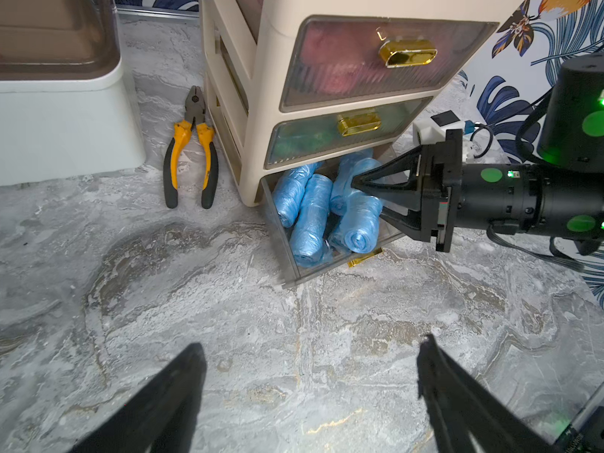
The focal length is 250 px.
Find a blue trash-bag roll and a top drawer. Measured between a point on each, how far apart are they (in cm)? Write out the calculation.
Blue trash-bag roll: pixel (287, 194), depth ~ 29.1 cm
Top drawer: pixel (358, 59), depth ~ 17.2 cm
Offset in the image plane ~ 9.8 cm
Depth offset = 29.1 - 17.2 = 11.9 cm
Total distance = sqrt(offset in the image plane**2 + depth offset**2) = sqrt(9.8**2 + 11.9**2) = 15.4 cm
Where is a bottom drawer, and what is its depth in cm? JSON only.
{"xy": [295, 274], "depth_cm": 25.4}
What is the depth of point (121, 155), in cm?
25.8
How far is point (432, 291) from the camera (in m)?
0.36
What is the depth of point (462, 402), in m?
0.07
